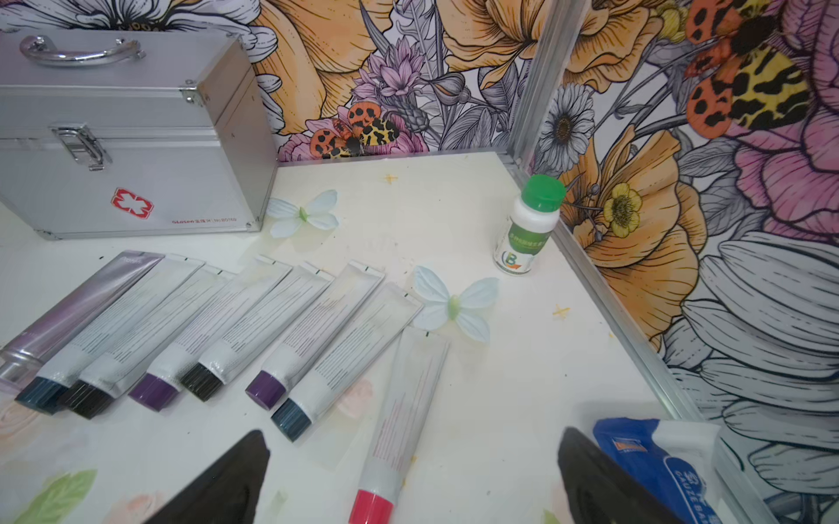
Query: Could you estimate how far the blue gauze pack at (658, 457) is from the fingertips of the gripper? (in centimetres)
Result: 27.4
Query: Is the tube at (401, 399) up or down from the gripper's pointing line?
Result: down
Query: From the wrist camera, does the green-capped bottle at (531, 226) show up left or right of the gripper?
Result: right
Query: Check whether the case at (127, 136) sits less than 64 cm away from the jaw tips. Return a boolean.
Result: True
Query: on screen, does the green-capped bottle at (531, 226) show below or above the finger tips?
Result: Above
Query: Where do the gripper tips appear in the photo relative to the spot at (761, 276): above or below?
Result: Below
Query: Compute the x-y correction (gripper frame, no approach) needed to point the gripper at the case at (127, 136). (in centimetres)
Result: 29.0 to the left, then 6.8 up
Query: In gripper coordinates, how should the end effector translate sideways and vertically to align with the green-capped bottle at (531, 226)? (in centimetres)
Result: 13.5 to the right, then 2.4 down
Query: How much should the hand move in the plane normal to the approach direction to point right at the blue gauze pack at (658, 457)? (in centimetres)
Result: 20.5 to the right, then 15.6 down
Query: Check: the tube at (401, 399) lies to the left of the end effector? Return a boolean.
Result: True
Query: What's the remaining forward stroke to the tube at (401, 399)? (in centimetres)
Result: 13.2
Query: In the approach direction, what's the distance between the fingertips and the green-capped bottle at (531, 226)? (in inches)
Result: 10.4
